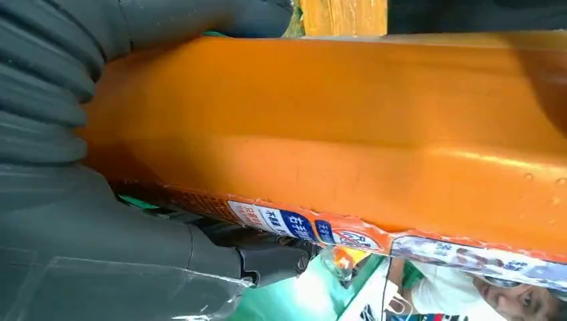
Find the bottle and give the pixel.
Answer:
[335,134]

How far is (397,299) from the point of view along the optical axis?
77.3cm

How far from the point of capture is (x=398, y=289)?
0.802 meters

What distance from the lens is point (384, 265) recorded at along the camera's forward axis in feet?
2.660

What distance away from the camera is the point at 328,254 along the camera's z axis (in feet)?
1.726
